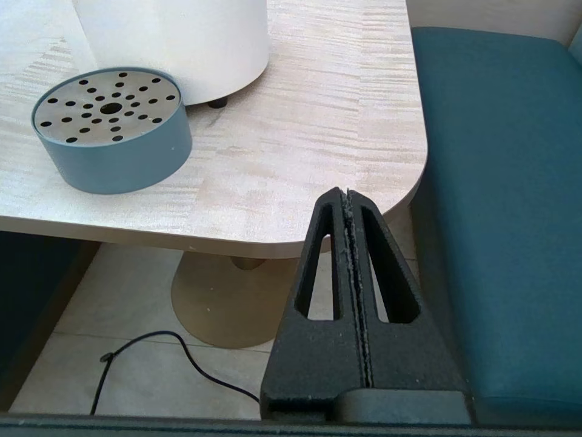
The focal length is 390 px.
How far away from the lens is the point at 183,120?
350 millimetres

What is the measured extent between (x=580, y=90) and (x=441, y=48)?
1.329 ft

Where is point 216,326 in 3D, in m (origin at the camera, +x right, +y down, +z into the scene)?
(-0.190, 0.278, 1.004)

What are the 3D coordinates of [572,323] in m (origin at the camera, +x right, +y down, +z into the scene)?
(0.439, 0.163, 0.577)

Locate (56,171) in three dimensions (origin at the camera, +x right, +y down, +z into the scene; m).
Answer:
(-0.209, -0.042, 0.352)

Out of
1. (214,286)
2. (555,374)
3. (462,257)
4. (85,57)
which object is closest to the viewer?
(85,57)

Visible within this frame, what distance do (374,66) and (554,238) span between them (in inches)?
19.24

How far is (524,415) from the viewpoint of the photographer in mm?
549

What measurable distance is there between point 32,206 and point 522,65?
4.172ft

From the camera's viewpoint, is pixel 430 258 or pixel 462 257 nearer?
pixel 462 257

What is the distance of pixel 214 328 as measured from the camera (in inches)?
39.45

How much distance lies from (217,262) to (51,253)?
1.349 ft

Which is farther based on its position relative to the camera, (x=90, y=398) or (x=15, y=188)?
(x=90, y=398)

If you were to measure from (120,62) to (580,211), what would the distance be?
0.820 m

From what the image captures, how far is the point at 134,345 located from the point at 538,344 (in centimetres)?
89.5

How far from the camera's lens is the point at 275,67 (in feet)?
1.560

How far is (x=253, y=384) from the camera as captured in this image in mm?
925

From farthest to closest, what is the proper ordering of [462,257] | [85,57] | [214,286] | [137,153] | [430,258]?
1. [214,286]
2. [430,258]
3. [462,257]
4. [85,57]
5. [137,153]

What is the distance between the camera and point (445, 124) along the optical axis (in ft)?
3.013

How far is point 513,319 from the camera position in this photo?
0.585m

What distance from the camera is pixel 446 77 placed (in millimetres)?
1065

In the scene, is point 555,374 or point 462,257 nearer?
point 555,374

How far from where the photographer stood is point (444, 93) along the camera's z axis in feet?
3.324
